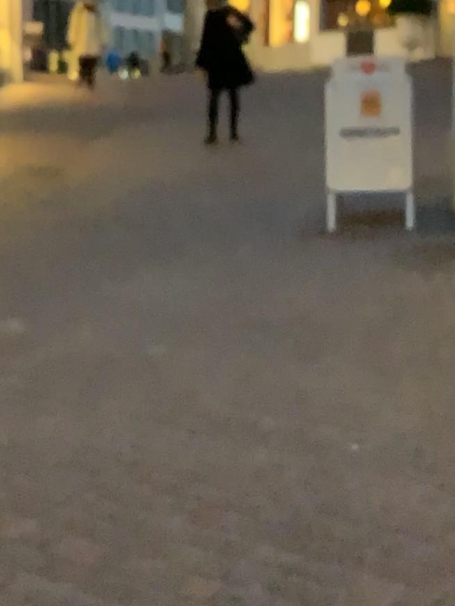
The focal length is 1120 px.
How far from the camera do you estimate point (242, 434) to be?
3638 millimetres

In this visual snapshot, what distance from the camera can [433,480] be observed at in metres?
3.16

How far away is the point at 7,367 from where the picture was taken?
14.8 ft

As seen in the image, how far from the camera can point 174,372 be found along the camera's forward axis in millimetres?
4304

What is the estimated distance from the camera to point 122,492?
327cm

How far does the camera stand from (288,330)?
15.4 feet

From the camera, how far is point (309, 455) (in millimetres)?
3417
